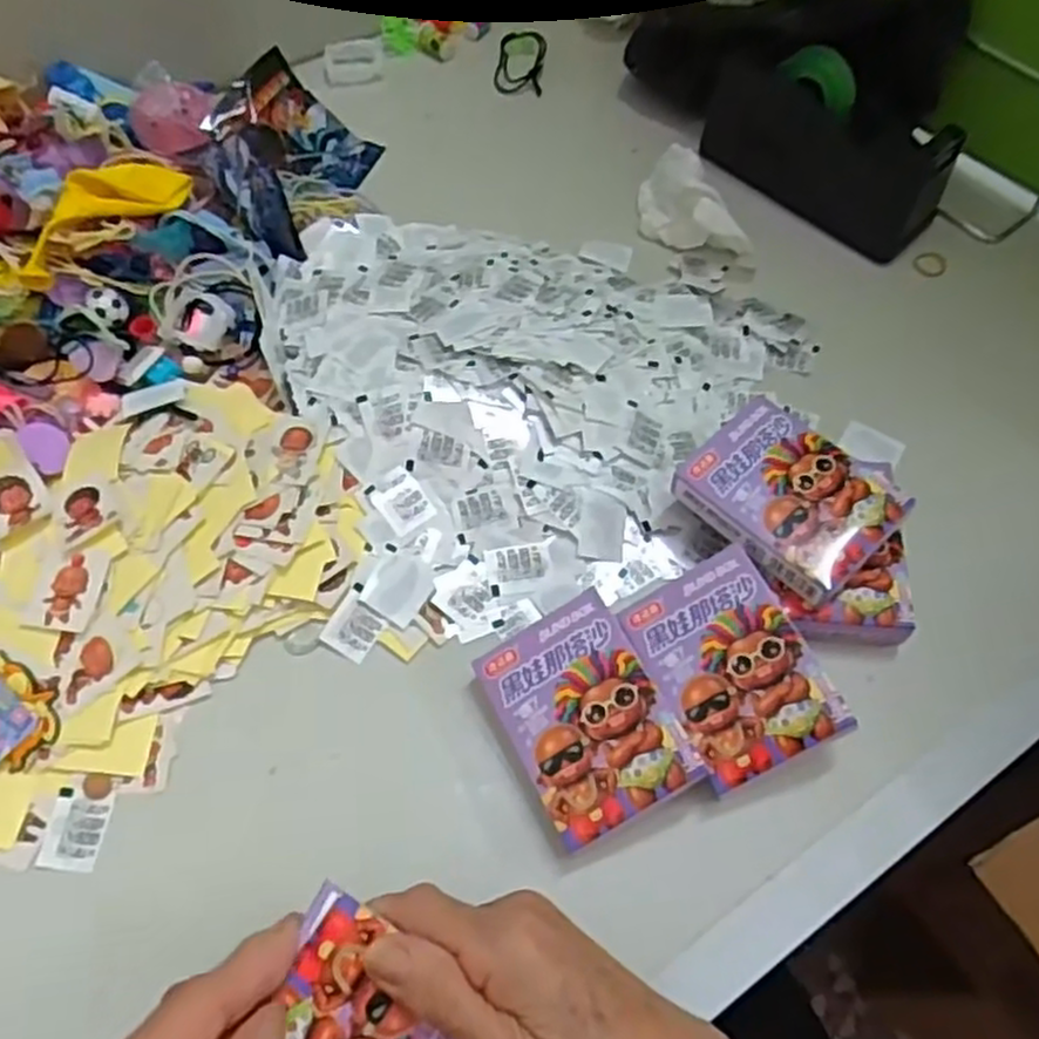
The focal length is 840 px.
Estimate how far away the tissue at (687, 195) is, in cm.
51.7
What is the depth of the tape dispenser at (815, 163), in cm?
52.2
